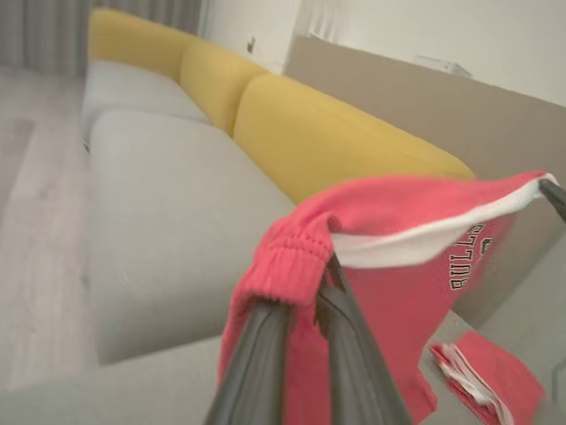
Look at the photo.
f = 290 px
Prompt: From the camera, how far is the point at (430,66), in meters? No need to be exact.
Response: Approx. 1.05 meters.

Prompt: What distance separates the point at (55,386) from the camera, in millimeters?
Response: Approx. 328 millimeters.

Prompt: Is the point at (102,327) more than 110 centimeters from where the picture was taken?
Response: Nope.

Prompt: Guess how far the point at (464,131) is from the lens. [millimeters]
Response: Approx. 877 millimeters.

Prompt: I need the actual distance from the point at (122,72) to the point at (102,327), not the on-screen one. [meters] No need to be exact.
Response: Approx. 1.94 meters.

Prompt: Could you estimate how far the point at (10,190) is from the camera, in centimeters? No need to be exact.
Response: Approx. 117 centimeters.

